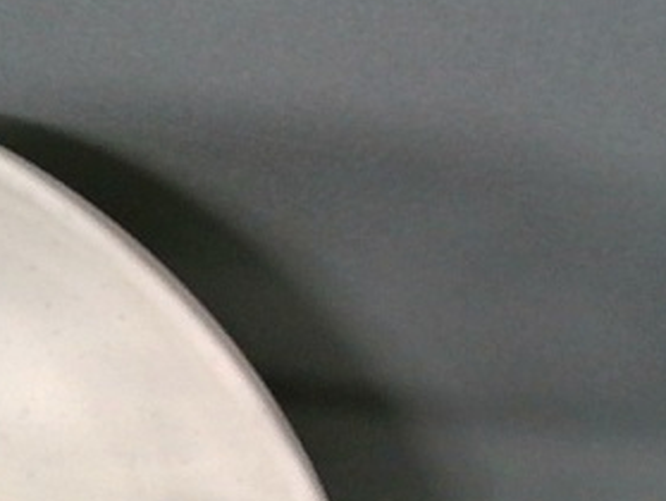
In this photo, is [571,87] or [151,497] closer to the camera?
[571,87]

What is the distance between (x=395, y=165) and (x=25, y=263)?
6.4cm

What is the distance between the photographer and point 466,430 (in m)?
0.155

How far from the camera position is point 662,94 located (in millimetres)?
132

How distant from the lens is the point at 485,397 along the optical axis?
0.153 m

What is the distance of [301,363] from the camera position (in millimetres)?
158

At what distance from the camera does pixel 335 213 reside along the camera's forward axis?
0.489 feet

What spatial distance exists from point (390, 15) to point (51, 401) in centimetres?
8.9

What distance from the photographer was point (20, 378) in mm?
165

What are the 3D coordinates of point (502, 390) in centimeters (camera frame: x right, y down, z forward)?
(2.8, 2.3, 15.2)

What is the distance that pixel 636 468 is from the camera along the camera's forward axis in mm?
151

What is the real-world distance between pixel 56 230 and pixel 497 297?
0.071 metres

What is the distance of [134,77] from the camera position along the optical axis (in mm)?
150

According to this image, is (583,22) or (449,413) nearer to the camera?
(583,22)

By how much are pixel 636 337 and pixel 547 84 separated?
42 millimetres

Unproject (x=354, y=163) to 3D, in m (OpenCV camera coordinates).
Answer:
(0.003, -0.014, 0.146)

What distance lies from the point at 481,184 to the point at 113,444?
7.9cm

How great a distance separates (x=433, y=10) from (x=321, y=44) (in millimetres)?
18

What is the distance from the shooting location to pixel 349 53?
0.141 metres

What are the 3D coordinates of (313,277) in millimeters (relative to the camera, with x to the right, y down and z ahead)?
(-3, 5, 153)
